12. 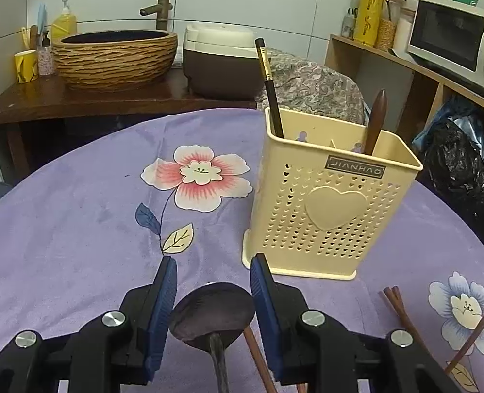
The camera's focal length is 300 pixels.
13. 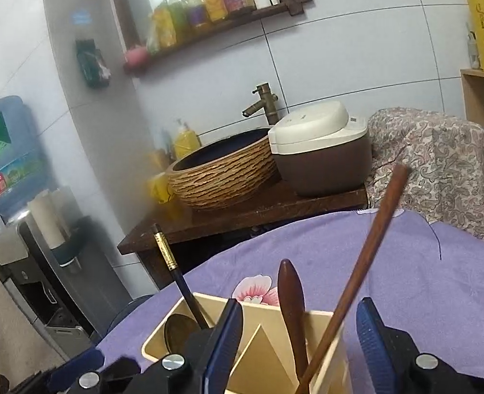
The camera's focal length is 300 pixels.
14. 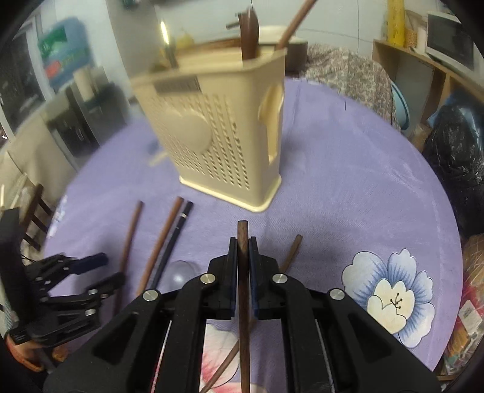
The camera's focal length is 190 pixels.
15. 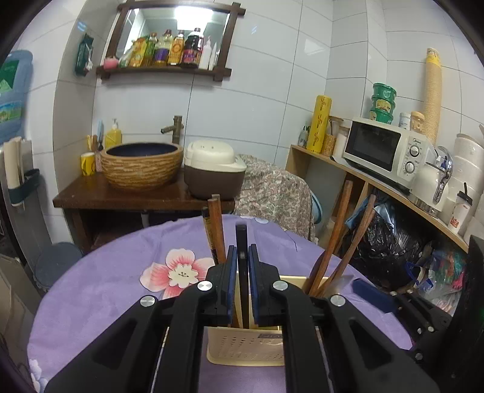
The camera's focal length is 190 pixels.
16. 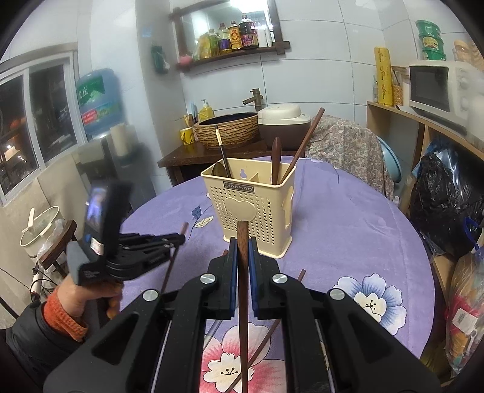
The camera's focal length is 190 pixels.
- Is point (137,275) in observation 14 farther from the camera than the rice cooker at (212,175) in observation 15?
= No.
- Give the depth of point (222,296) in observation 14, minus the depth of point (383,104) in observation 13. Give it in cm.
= -90.5
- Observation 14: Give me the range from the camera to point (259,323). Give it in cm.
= 13.5
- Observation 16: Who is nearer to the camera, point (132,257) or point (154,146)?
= point (132,257)
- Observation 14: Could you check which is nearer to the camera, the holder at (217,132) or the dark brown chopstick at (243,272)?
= dark brown chopstick
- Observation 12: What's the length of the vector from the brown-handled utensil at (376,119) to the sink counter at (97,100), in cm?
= 65.6
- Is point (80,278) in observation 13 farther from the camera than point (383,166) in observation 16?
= Yes.
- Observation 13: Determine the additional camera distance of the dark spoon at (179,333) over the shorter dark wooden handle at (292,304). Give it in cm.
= 5.8
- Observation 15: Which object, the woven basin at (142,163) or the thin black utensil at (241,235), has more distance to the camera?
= woven basin
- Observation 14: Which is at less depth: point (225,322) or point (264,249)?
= point (225,322)
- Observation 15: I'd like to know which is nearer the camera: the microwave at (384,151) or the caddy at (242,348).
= caddy
